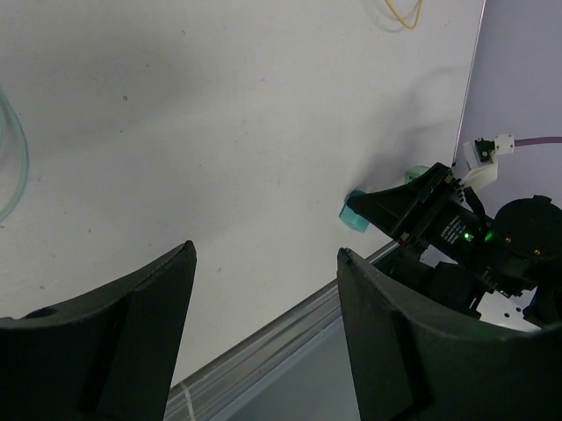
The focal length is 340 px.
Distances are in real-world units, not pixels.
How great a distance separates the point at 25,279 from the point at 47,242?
2.8cm

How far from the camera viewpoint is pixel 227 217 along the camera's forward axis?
1.076 ft

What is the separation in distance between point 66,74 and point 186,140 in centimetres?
9.1

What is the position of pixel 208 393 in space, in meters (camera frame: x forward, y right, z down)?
(0.385, -0.080, 0.204)

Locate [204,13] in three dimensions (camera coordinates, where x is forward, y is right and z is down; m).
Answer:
(0.252, -0.056, -0.148)

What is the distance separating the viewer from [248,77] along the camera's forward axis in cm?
29.5

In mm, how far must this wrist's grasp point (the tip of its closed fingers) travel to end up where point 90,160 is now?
156

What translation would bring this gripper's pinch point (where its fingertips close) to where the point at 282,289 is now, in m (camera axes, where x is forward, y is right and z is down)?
(0.273, 0.009, 0.077)

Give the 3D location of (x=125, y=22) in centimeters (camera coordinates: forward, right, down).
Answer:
(21.9, -10.0, -12.3)

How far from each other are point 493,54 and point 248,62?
22.70 inches

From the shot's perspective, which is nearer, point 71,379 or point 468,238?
point 71,379

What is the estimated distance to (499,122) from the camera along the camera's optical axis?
2.192 ft

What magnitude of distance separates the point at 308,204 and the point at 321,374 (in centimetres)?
32.1

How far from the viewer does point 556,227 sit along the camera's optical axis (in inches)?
11.33

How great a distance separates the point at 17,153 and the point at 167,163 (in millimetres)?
96

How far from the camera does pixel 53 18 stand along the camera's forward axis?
0.638ft

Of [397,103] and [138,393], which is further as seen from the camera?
[397,103]

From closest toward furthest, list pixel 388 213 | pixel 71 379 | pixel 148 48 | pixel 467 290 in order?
pixel 71 379
pixel 148 48
pixel 388 213
pixel 467 290

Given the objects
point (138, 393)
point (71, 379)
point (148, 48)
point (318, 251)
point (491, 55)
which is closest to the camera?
point (71, 379)

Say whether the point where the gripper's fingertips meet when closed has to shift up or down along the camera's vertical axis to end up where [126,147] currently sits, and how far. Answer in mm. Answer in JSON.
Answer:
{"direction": "up", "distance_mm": 64}

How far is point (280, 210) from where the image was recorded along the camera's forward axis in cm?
37.5

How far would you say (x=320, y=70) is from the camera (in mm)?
350

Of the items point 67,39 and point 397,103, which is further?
point 397,103

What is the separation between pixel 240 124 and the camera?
0.305 meters

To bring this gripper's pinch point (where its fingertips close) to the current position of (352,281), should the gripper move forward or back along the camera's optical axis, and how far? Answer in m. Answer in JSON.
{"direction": "back", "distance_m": 0.032}

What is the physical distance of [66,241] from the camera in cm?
23.6
